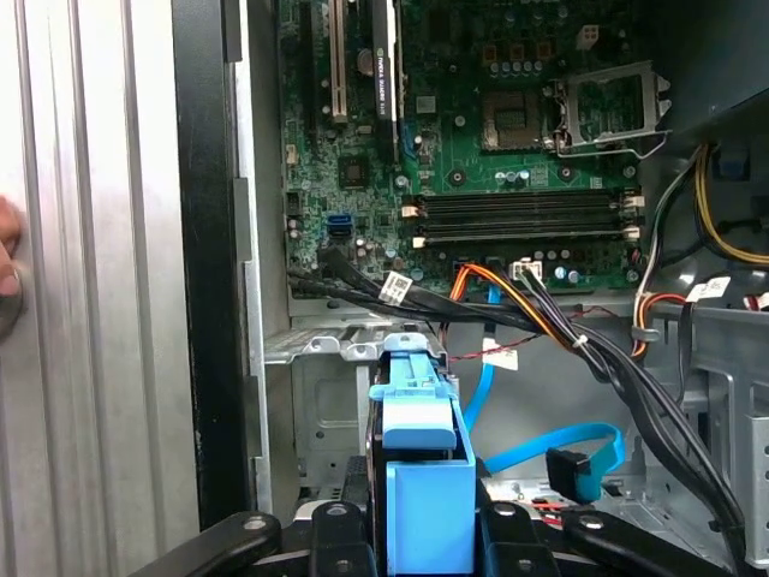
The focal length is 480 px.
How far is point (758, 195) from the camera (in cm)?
33.3
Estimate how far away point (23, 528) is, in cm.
36.4
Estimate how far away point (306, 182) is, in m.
0.330
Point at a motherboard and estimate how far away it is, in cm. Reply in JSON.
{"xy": [460, 131], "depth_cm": 32.8}
